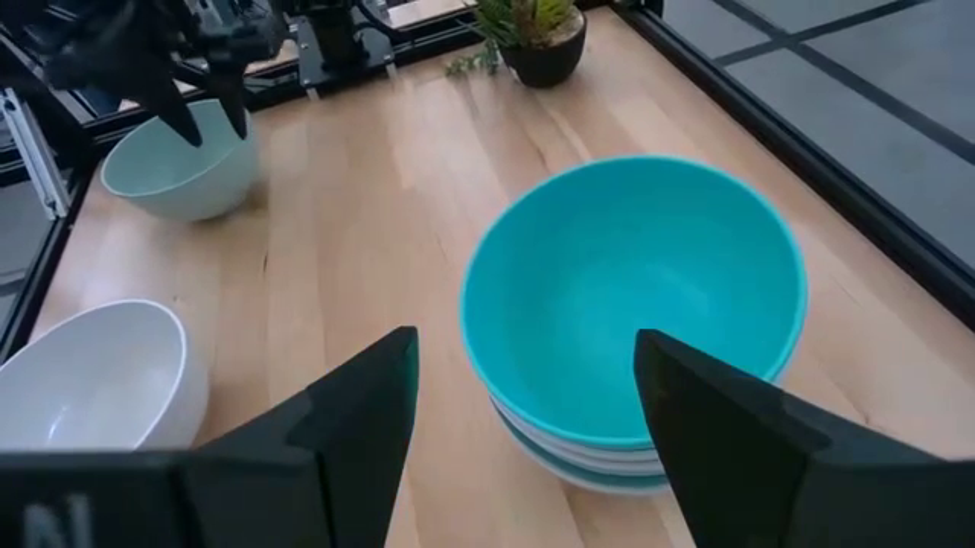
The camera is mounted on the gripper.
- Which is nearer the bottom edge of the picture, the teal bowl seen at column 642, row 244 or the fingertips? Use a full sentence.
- The fingertips are nearer the bottom of the picture than the teal bowl seen at column 642, row 244.
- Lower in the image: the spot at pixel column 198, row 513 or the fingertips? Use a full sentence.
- The spot at pixel column 198, row 513 is lower in the image.
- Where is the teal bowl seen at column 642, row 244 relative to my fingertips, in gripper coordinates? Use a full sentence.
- Move the gripper 0.08 metres to the right, 0.03 metres down and 0.17 metres forward.
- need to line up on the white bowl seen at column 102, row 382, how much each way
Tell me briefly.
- Correction is 0.30 metres to the left and 0.15 metres down.
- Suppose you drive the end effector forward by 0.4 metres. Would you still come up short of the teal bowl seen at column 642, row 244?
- No
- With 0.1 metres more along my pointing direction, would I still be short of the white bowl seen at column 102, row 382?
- Yes
